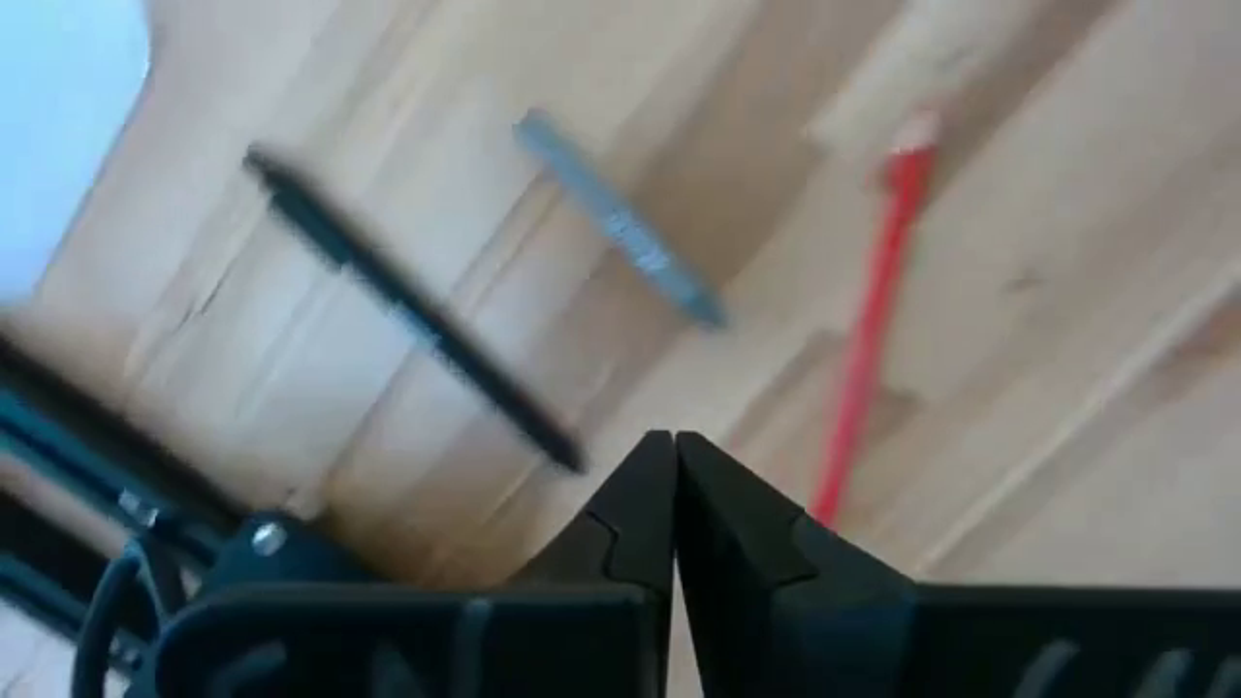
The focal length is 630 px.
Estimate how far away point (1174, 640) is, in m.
0.04
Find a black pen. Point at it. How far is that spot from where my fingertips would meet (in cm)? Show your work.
Where the fingertips would meet: at (682, 464), depth ≈ 11.0 cm
Black pen: at (320, 225), depth ≈ 19.5 cm
Ahead = object depth - fingertip depth = 19.5 - 11.0 = 8.5 cm
Right of the fingertips ≈ -10.5 cm
Down from the fingertips ≈ -5.9 cm
Total distance = sqrt(ahead^2 + right^2 + down^2) = sqrt(8.5^2 + (-10.5)^2 + (-5.9)^2) = 14.7 cm
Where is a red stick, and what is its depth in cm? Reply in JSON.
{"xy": [912, 158], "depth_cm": 18.4}
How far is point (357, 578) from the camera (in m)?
0.20
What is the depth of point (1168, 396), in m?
0.20
